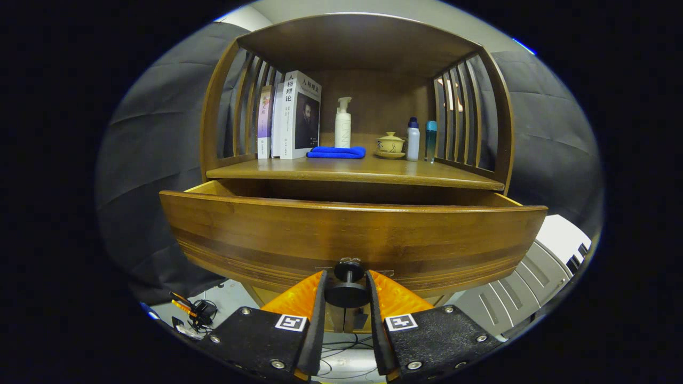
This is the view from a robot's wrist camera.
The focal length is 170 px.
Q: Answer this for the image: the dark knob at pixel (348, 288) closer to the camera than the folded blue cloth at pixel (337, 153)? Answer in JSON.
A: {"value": true}
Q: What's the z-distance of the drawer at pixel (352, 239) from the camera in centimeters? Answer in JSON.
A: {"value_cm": 12}
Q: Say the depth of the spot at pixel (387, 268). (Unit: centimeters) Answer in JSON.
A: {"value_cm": 13}
